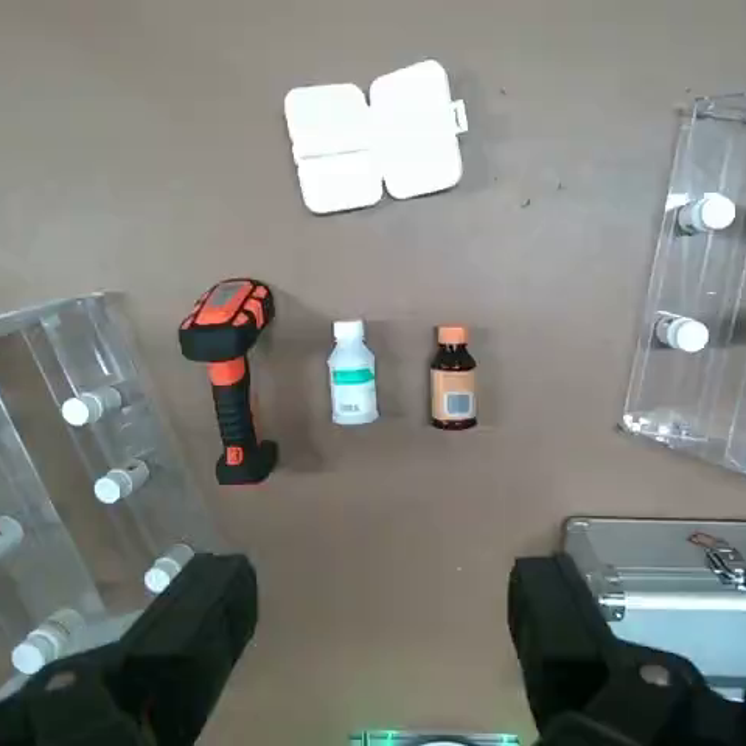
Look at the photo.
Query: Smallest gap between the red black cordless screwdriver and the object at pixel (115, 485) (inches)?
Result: 4.5 inches
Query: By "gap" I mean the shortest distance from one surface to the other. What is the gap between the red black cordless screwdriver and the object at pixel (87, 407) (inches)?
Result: 5.1 inches
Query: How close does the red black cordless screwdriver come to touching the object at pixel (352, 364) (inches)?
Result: 2.3 inches
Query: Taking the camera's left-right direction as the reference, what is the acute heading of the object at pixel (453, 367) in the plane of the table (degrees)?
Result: 88°
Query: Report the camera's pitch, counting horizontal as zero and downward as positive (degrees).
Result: 76°
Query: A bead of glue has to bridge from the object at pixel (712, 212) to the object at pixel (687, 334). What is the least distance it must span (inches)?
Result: 2.9 inches
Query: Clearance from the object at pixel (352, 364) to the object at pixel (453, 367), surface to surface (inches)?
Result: 2.1 inches
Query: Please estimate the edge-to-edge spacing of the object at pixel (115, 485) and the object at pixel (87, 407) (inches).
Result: 2.1 inches
